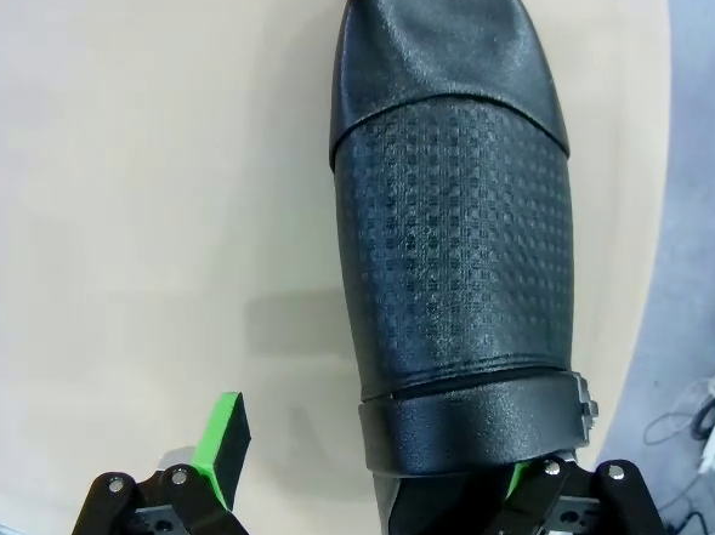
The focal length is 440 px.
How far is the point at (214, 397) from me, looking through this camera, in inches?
Approximately 8.0 inches.
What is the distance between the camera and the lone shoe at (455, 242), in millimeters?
Approximately 115 millimeters.
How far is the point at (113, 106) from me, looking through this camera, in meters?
Approximately 0.153 meters.
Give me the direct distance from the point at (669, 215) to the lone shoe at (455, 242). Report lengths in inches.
Approximately 52.6 inches.
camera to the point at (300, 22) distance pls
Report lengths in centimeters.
Approximately 14.5 centimeters.
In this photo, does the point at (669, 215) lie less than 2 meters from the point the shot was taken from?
Yes.
